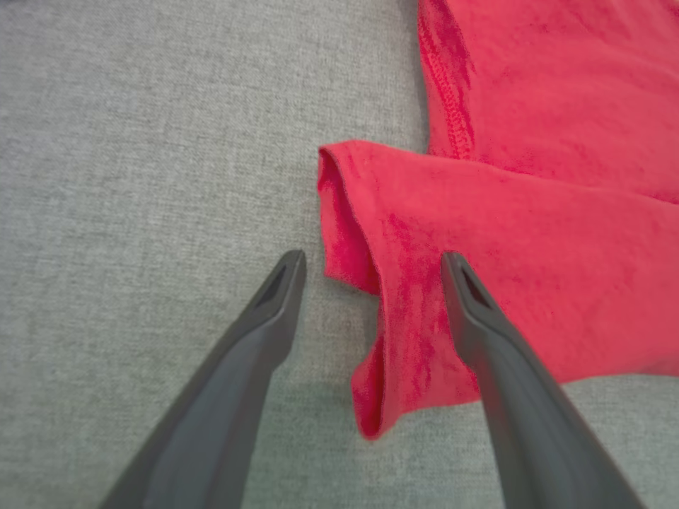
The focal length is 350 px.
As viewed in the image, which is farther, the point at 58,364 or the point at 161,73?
the point at 161,73

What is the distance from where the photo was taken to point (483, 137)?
0.448 feet

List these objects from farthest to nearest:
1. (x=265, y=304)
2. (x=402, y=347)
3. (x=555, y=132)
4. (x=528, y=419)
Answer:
(x=555, y=132) → (x=402, y=347) → (x=265, y=304) → (x=528, y=419)

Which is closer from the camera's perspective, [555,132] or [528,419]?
[528,419]

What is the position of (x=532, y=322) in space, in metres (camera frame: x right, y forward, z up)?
(0.069, 0.119, -0.024)

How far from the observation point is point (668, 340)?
0.122 m

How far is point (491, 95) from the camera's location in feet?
0.472

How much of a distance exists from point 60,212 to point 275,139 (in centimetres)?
7.1

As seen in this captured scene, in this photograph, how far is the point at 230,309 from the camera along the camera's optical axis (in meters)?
0.111

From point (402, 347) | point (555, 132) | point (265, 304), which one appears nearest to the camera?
point (265, 304)

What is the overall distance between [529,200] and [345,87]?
0.273 feet

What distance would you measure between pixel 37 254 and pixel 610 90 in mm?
244

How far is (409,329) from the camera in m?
0.111

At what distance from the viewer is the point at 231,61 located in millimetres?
132

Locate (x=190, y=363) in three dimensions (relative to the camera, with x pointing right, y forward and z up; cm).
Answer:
(-4.4, 10.7, -3.3)

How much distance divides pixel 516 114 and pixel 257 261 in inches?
4.92

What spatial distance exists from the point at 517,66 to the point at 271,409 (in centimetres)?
17.5

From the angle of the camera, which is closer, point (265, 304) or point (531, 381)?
point (531, 381)

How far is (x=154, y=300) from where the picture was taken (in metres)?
0.109

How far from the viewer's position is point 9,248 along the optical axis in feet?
0.349

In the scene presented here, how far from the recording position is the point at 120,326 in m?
0.106

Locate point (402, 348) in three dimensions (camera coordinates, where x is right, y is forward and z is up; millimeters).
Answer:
(20, 109, -30)

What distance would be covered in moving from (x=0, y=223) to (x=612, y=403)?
8.65 inches
